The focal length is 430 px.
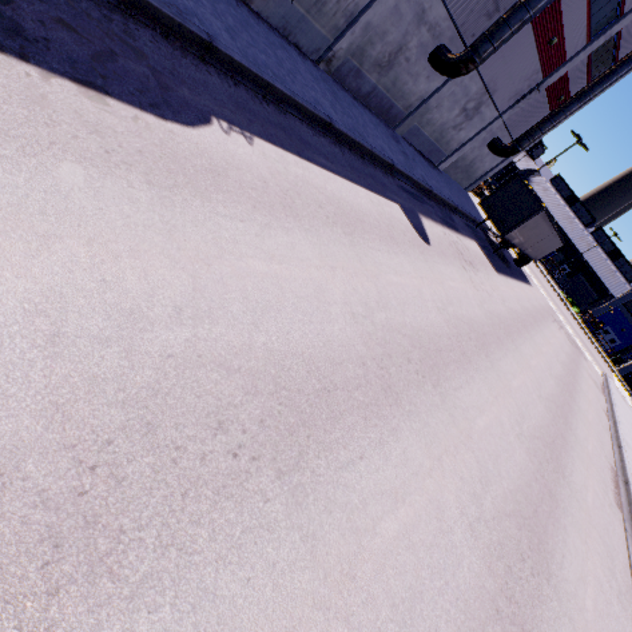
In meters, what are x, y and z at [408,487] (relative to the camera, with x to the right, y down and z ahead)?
(1.26, 2.32, 5.90)

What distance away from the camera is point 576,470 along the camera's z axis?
13347 mm

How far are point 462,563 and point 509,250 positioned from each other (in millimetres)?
39407

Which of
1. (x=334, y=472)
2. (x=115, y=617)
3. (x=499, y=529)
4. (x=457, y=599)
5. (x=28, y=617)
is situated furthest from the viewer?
(x=499, y=529)

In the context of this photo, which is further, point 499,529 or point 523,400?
point 523,400

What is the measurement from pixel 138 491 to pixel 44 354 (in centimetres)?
123

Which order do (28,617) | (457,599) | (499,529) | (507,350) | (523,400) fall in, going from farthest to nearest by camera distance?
(507,350), (523,400), (499,529), (457,599), (28,617)

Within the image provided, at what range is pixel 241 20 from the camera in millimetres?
11681

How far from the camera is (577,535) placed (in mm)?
10137

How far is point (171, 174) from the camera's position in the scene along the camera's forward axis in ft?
18.6

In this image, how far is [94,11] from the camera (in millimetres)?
6466

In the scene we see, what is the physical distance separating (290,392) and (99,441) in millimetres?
2333

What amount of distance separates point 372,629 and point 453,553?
7.16 ft

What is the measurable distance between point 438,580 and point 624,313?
74.9 meters

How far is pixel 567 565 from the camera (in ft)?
28.3

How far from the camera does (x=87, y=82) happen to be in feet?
17.6

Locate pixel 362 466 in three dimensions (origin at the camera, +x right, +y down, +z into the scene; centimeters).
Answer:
(58, 187, 538)

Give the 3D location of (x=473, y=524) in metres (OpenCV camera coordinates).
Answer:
(2.43, 3.20, 6.70)

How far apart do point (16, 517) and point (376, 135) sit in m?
18.3

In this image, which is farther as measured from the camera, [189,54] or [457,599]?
[189,54]

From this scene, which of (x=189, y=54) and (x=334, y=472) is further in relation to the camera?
(x=189, y=54)

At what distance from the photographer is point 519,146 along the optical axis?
97.9ft

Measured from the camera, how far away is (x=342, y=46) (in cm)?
1641
